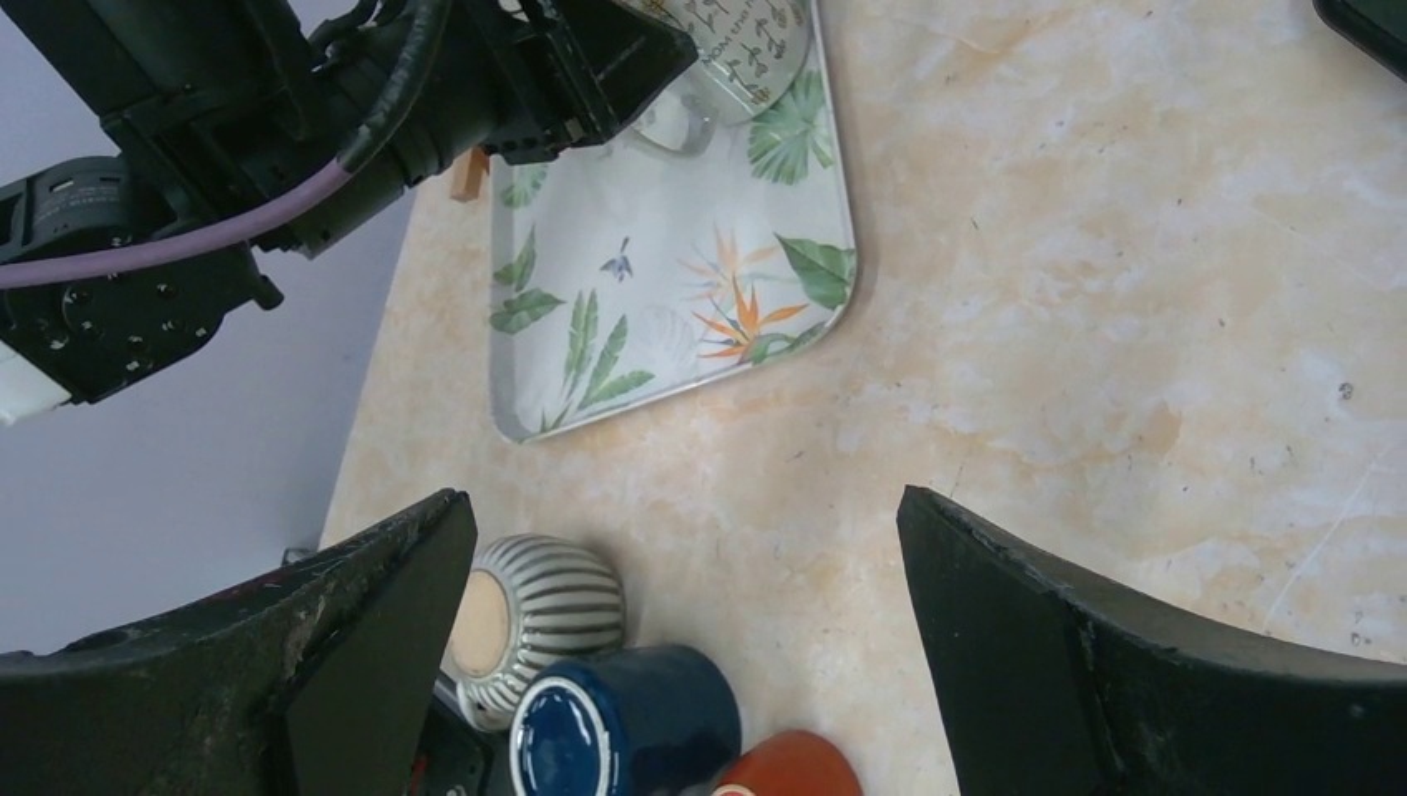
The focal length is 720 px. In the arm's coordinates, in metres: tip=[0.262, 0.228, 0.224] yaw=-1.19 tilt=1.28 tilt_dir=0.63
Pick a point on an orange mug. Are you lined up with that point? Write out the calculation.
Orange mug: pixel (803, 762)
Going straight down, the gripper lands at: (1003, 573)
Error right in the image: about -0.092 m
Error up in the image: about -0.079 m
Image right, in the arm's axes = (cos(yaw), sin(yaw)) = (cos(-1.19), sin(-1.19)) = (0.372, -0.928)
Image up, in the arm's axes = (-sin(yaw), cos(yaw)) = (0.928, 0.372)
Move = error right * image right + error up * image up = -0.092 * (0.372, -0.928) + (-0.079) * (0.928, 0.372) = (-0.108, 0.056) m
New position = tip + move = (0.262, 0.228) + (-0.108, 0.056) = (0.154, 0.284) m
Length of the move = sqrt((-0.108)^2 + 0.056^2) = 0.122 m
Lined up (within 0.02 m)? 0.122 >= 0.02, so no
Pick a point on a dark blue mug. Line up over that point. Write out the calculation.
Dark blue mug: pixel (628, 725)
Going straight down, the gripper lands at: (1003, 573)
Error right in the image: about -0.149 m
Error up in the image: about -0.063 m
Image right, in the arm's axes = (cos(yaw), sin(yaw)) = (cos(-1.19), sin(-1.19)) = (0.372, -0.928)
Image up, in the arm's axes = (-sin(yaw), cos(yaw)) = (0.928, 0.372)
Move = error right * image right + error up * image up = -0.149 * (0.372, -0.928) + (-0.063) * (0.928, 0.372) = (-0.114, 0.115) m
New position = tip + move = (0.262, 0.228) + (-0.114, 0.115) = (0.148, 0.343) m
Length of the move = sqrt((-0.114)^2 + 0.115^2) = 0.162 m
Lined up before the move (within 0.02 m)? 0.162 >= 0.02, so no
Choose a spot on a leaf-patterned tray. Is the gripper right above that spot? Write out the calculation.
Leaf-patterned tray: pixel (676, 261)
Going straight down, the gripper lands at: (1003, 573)
Error right in the image: about -0.172 m
Error up in the image: about 0.203 m
Image right, in the arm's axes = (cos(yaw), sin(yaw)) = (cos(-1.19), sin(-1.19)) = (0.372, -0.928)
Image up, in the arm's axes = (-sin(yaw), cos(yaw)) = (0.928, 0.372)
Move = error right * image right + error up * image up = -0.172 * (0.372, -0.928) + 0.203 * (0.928, 0.372) = (0.124, 0.235) m
New position = tip + move = (0.262, 0.228) + (0.124, 0.235) = (0.386, 0.463) m
Length of the move = sqrt(0.124^2 + 0.235^2) = 0.266 m
Lined up (within 0.02 m)? 0.266 >= 0.02, so no
